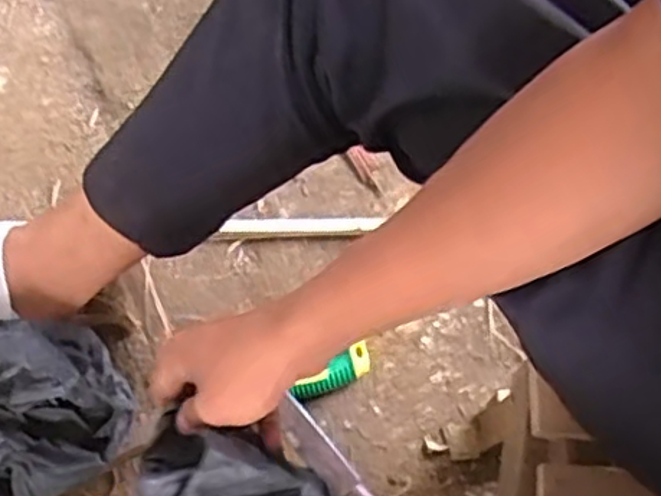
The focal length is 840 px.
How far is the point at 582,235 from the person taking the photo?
0.44 m

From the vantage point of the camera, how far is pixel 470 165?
1.478 ft

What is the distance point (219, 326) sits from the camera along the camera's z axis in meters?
0.51

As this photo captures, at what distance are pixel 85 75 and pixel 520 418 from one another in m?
0.60

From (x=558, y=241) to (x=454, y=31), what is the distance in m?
0.14

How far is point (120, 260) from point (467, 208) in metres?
0.35

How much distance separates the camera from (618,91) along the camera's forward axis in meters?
0.41

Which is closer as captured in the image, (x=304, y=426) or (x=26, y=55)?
(x=304, y=426)

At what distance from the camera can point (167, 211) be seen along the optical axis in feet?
2.10

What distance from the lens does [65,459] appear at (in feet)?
2.19

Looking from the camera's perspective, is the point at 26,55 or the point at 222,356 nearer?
the point at 222,356

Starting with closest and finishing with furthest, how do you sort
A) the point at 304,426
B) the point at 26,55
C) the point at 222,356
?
the point at 222,356
the point at 304,426
the point at 26,55

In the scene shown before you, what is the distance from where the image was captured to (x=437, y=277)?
46.0cm

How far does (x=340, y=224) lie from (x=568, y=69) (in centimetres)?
45.1

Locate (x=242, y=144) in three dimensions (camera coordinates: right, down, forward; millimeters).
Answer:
(-62, -70, 600)

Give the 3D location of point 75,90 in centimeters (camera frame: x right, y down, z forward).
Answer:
(-28.2, -17.0, 94.1)

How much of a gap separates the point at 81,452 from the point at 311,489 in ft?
0.80

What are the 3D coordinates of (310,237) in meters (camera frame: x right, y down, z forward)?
(-0.021, -0.008, 0.867)

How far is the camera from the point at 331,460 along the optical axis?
2.442 ft

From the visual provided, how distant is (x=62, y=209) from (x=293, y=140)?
20.8 centimetres

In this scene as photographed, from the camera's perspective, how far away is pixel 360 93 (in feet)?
1.77

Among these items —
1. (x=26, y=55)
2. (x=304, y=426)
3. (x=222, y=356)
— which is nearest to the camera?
(x=222, y=356)
